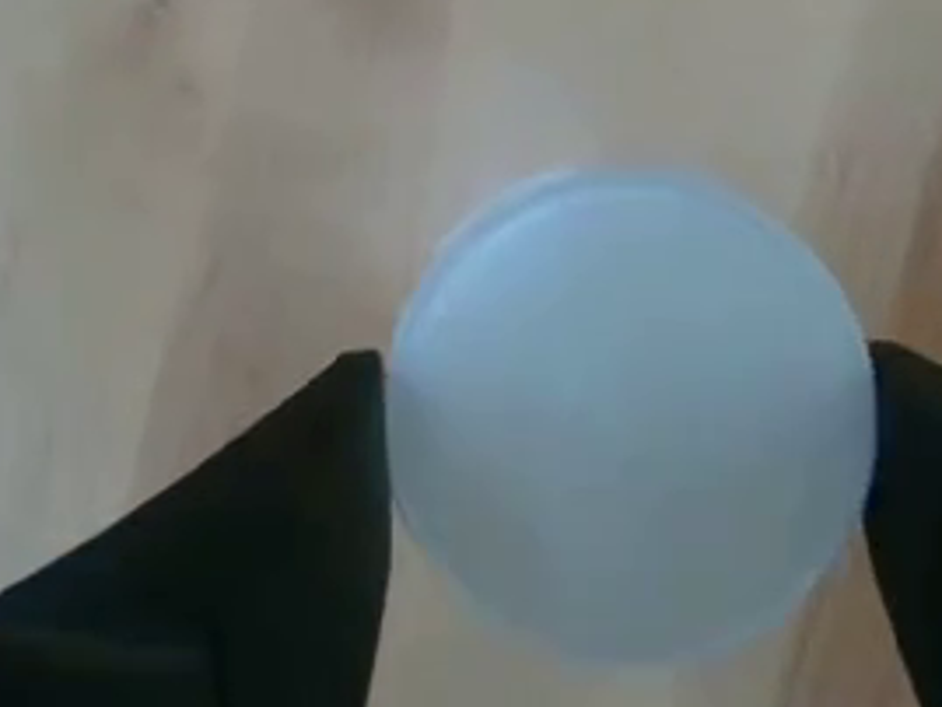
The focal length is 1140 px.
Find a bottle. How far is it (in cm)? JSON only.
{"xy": [618, 414], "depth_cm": 10.3}
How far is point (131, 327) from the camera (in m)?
0.18
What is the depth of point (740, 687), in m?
0.17
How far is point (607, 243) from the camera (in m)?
0.10
